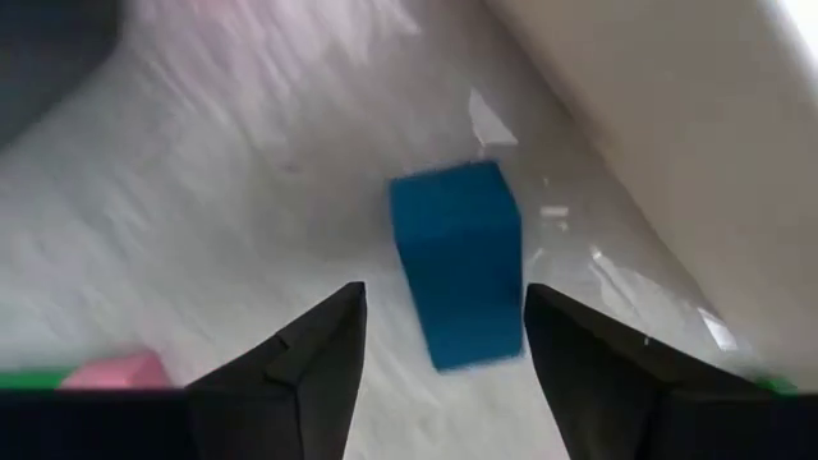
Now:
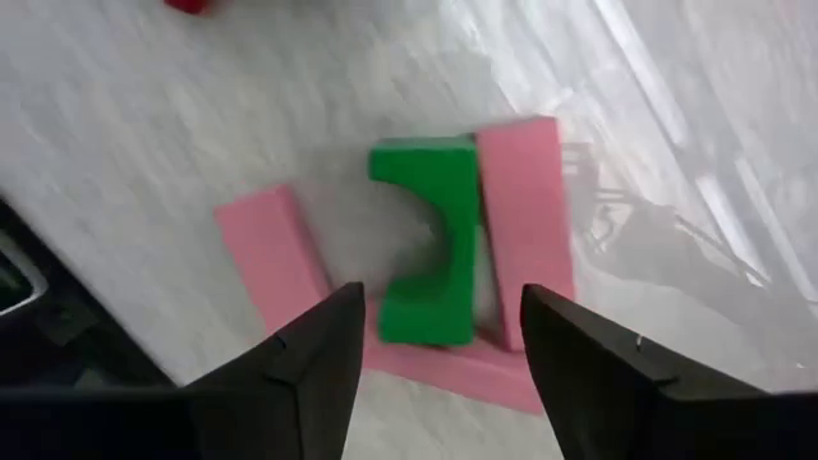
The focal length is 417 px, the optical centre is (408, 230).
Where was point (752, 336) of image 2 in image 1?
out of view
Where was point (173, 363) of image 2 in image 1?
out of view
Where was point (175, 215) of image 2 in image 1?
out of view
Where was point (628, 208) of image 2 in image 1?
hidden
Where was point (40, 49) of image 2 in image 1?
out of view
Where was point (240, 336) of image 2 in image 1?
out of view
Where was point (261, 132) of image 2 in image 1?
out of view
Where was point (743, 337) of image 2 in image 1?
out of view
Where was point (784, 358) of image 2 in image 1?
out of view
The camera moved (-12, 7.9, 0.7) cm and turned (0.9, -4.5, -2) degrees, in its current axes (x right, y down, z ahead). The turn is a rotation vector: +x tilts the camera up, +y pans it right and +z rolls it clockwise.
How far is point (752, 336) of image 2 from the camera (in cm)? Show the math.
In image 1: out of view, so can't triangulate
Estimated depth ≈ 15.1 cm
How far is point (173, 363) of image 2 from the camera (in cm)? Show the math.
In image 1: out of view, so can't triangulate
Estimated depth ≈ 17.7 cm
